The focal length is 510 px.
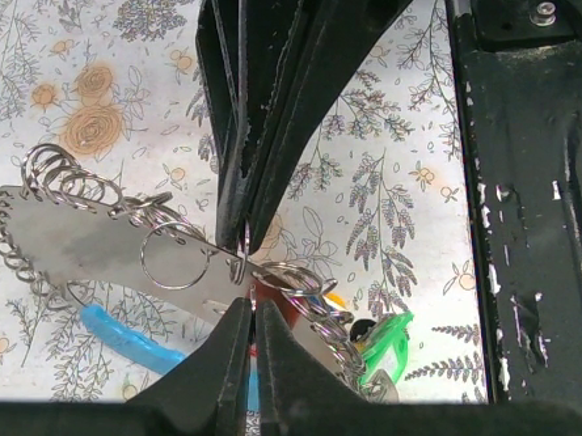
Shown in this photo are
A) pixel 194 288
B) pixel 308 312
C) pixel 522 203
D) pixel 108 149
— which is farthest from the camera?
pixel 108 149

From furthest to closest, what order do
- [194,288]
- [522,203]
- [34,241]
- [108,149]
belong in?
[108,149], [522,203], [34,241], [194,288]

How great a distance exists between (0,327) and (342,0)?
27.0 centimetres

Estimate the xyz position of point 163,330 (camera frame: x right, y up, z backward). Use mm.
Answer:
(-69, -61, -270)

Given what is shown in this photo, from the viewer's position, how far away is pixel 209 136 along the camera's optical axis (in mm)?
321

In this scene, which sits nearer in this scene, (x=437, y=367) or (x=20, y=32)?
(x=437, y=367)

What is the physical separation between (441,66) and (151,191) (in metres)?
0.193

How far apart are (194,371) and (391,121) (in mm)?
245

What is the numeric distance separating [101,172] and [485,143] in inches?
9.12

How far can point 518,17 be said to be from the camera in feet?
1.032

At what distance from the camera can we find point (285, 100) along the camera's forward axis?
0.446 ft

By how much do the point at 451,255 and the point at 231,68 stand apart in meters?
0.164

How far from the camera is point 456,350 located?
24.5 cm

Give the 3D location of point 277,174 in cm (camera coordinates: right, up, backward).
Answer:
(-0.4, 1.2, -14.5)

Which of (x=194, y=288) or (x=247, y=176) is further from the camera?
(x=194, y=288)

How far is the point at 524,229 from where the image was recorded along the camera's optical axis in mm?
265

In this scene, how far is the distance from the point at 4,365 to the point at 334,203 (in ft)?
0.682

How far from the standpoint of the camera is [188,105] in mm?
335

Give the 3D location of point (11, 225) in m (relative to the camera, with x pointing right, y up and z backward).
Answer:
(-0.122, -0.003, -0.216)

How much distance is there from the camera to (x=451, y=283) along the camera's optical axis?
25.9 centimetres

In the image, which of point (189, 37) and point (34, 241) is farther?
point (189, 37)

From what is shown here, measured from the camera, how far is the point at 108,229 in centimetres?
18.6

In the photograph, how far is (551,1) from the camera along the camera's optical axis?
31.6cm
